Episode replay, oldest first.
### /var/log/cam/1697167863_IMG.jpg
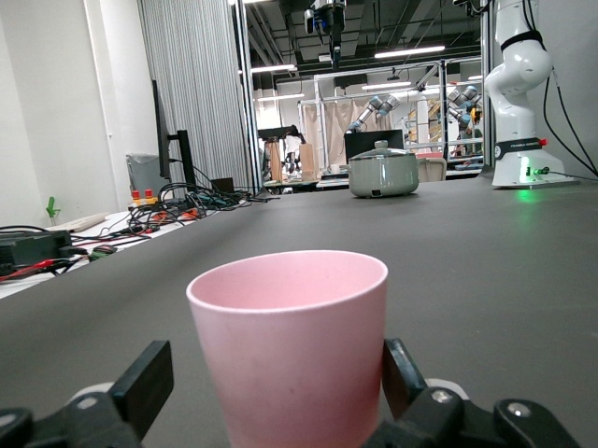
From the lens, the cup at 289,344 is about 0.11 metres away.
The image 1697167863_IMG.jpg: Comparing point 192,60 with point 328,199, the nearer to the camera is point 328,199.
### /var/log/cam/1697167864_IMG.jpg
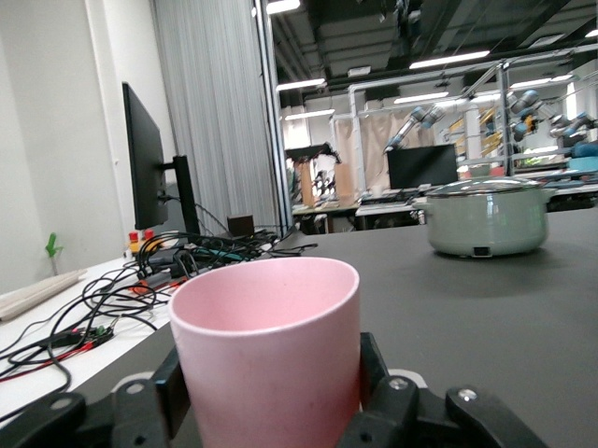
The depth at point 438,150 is 2.82 metres.
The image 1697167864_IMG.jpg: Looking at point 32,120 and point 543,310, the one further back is point 32,120.
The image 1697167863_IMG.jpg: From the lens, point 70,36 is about 2.48 metres away.
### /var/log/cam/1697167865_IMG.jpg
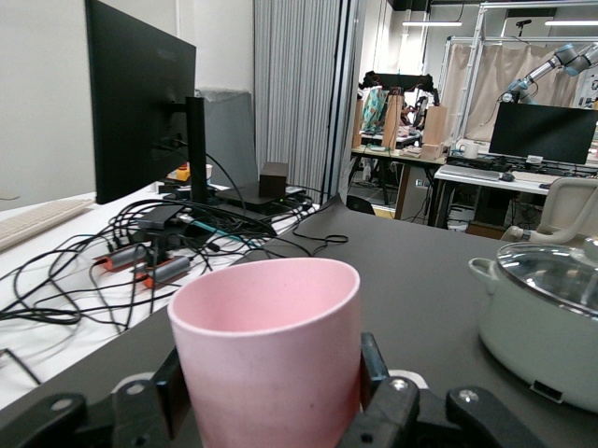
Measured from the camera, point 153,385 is 0.12 metres away.
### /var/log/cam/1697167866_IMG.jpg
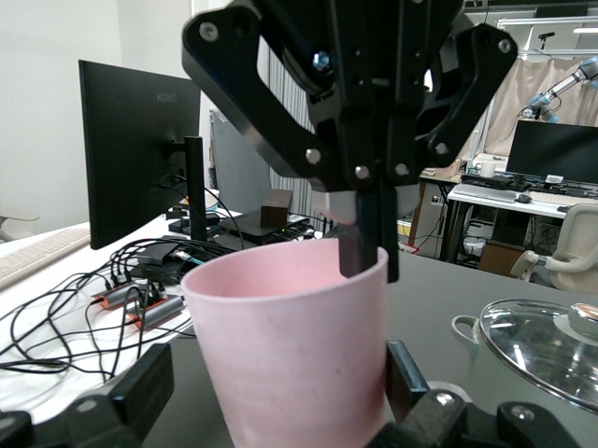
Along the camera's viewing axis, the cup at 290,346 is 0.11 metres out.
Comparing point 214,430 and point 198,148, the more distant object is point 198,148.
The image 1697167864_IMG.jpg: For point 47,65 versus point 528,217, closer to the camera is point 528,217.
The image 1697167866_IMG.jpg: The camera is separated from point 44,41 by 1.88 metres.
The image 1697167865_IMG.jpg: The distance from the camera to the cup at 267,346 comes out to 0.10 metres.
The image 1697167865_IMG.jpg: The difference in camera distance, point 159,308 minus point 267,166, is -0.61 metres.
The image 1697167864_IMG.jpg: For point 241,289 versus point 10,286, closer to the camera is point 241,289.
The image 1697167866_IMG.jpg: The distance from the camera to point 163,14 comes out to 2.06 metres.
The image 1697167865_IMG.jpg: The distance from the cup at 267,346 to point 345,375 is 0.03 metres.
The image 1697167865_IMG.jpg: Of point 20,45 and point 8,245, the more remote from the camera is point 20,45.
